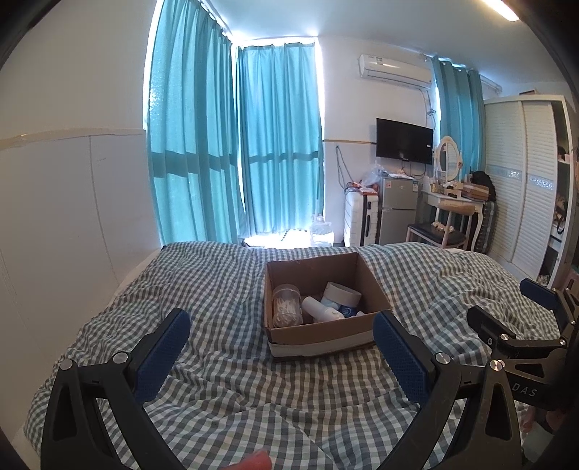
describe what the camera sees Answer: A bedroom with an open box of containers on a patterned bed, robot arm parts in the foreground, and curtains, furniture and an air conditioner behind.
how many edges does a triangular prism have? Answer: Nine edges
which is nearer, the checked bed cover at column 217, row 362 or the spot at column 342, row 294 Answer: checked bed cover
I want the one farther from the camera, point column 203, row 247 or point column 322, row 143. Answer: point column 322, row 143
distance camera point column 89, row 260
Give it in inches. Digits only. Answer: 20.2
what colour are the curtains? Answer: The curtains are turquoise.
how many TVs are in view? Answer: There is one TV.
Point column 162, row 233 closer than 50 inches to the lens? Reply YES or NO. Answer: YES
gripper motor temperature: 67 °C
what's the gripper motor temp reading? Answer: The gripper motor is at 67 °C.
